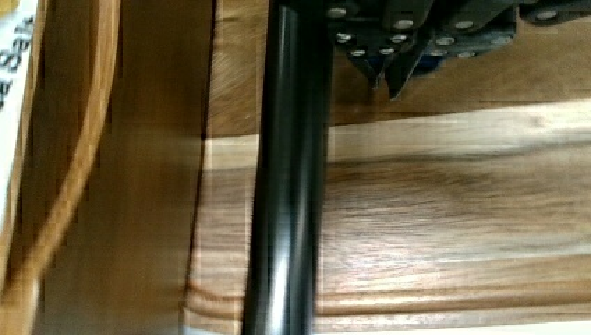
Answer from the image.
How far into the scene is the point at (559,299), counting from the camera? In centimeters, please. 17.8cm
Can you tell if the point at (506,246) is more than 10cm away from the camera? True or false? true
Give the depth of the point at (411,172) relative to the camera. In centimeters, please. 18.9cm
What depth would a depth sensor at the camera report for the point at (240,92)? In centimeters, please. 20.2cm
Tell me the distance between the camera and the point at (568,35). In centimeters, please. 19.0cm
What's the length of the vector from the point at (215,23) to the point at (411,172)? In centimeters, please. 11.7cm
